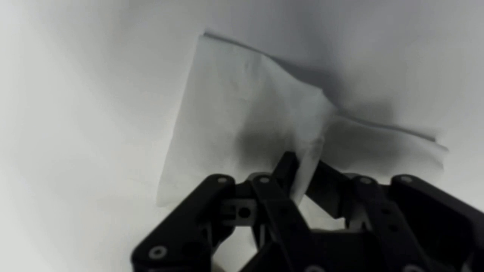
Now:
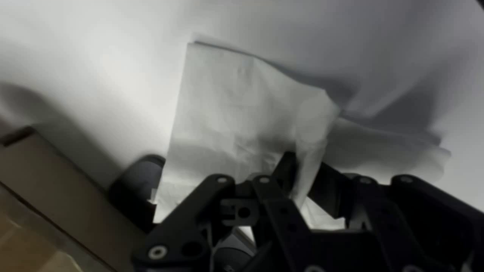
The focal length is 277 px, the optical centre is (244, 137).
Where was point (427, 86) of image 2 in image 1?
out of view
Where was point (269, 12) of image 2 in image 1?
out of view
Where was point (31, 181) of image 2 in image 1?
out of view
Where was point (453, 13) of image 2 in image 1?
out of view
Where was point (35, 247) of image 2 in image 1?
out of view
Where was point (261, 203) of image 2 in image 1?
on the gripper
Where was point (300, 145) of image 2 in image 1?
moved
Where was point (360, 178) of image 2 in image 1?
on the gripper
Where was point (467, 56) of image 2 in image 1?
out of view
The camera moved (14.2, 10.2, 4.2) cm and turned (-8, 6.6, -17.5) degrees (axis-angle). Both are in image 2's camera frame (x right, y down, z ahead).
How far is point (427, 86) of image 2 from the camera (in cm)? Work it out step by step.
Match in image 1: out of view, so can't triangulate
Depth ≈ 14.4 cm
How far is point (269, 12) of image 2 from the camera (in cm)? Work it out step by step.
Match in image 1: out of view, so can't triangulate
Depth ≈ 13.6 cm
